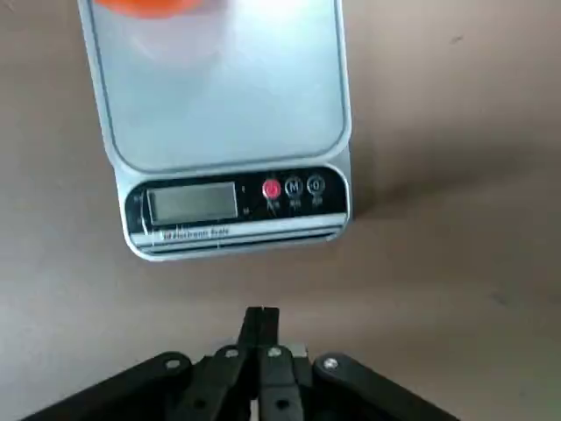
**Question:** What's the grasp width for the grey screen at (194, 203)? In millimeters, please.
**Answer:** Looks like 24 millimeters.

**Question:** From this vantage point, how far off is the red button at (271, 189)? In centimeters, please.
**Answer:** Around 22 centimeters.

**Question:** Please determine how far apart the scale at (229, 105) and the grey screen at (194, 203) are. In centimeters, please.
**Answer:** Close to 6 centimeters.

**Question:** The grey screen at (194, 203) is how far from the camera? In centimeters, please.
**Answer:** That's 22 centimeters.

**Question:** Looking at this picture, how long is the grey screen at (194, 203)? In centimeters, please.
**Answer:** Roughly 5 centimeters at its longest.

